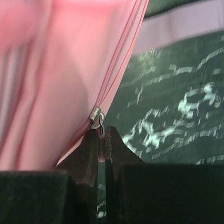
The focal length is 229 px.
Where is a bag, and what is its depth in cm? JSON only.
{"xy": [14, 76], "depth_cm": 17.6}
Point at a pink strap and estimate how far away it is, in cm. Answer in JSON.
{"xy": [194, 18], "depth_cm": 20.2}
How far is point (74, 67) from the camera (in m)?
0.16
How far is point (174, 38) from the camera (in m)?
0.21
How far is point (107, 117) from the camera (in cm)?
25.0
